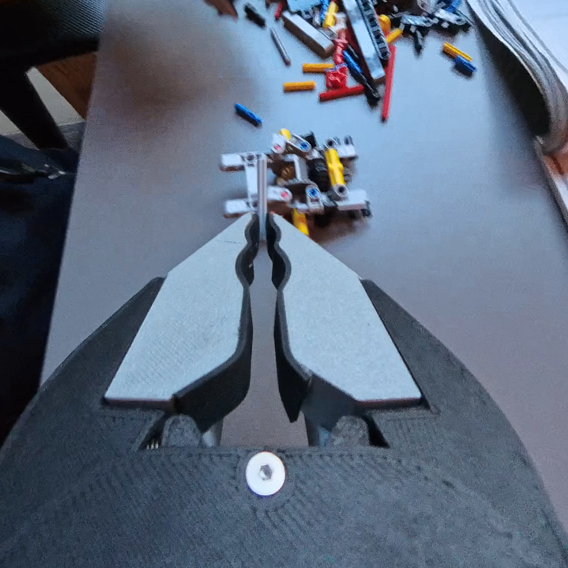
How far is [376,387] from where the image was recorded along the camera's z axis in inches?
2.79

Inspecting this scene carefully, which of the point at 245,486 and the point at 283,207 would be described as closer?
the point at 245,486

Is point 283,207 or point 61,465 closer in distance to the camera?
point 61,465

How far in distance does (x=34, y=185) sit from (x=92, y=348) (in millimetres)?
252

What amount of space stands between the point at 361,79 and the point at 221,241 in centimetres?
18.7

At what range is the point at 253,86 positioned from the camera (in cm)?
23.2

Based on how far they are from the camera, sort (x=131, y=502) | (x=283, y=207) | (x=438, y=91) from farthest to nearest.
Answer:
(x=438, y=91) → (x=283, y=207) → (x=131, y=502)

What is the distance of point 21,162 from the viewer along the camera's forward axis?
235mm

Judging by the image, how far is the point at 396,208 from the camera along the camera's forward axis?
20.0 centimetres

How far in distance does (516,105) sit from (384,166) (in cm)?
9.3

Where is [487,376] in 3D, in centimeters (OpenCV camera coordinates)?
(9.9, 4.3, 17.5)

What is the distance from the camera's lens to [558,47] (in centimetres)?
18.7

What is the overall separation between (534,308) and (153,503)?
19.8 centimetres

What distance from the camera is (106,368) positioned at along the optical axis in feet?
0.230

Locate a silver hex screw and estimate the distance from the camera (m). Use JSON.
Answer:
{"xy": [265, 479], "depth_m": 0.057}

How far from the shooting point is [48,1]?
29.2 centimetres

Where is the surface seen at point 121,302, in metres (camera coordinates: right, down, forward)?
(-0.103, 0.009, 0.202)

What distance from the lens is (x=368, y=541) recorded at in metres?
0.048
